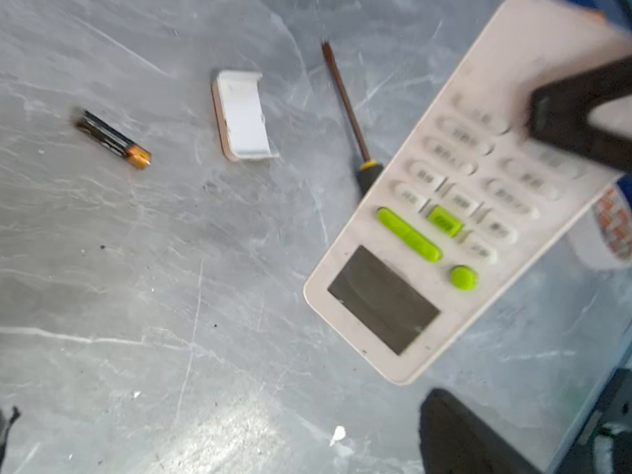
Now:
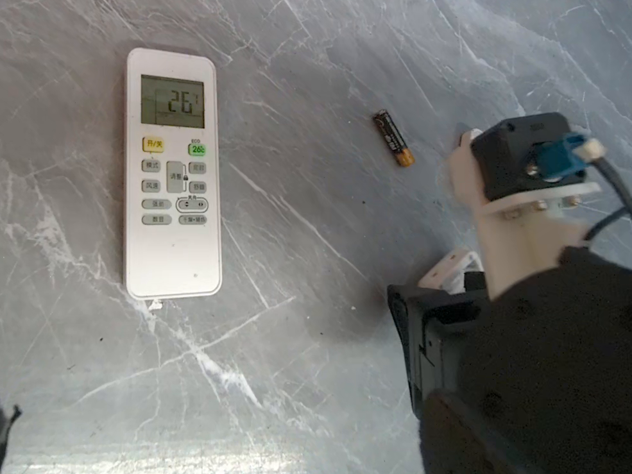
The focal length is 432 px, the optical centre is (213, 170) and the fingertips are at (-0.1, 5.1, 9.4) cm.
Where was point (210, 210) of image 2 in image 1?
out of view
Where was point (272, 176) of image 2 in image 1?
out of view
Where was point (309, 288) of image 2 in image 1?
[56, 416]
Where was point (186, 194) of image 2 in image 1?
out of view
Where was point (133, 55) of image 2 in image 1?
out of view
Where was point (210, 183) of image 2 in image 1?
out of view
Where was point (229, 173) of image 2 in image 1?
out of view
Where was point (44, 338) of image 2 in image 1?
out of view
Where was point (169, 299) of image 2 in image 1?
out of view
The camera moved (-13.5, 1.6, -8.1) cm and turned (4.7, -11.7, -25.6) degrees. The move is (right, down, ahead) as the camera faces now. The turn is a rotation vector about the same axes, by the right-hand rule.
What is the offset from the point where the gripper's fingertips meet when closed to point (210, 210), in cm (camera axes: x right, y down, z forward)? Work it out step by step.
In image 1: out of view, so can't triangulate
Depth by eye ≈ 24.8 cm
Right of the camera ≈ -0.2 cm
Down from the camera ≈ 2.1 cm
Offset = (right, down, depth) - fingertips = (-0.2, 2.1, 24.8) - (-0.1, 5.1, 9.4) = (-0.1, -3.0, 15.4) cm
Would closing now pinch that exact spot? no
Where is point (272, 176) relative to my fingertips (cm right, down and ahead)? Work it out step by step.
In image 1: out of view, so can't triangulate
Depth by eye ≈ 28.5 cm
Right of the camera = (x - centre x) * depth / focal length = (272 - 213) * 28.5 / 432 = 3.9 cm
Down from the camera = (y - centre y) * depth / focal length = (176 - 170) * 28.5 / 432 = 0.4 cm
Offset = (right, down, depth) - fingertips = (3.9, 0.4, 28.5) - (-0.1, 5.1, 9.4) = (4.0, -4.7, 19.1) cm
Would closing now pinch that exact spot? no
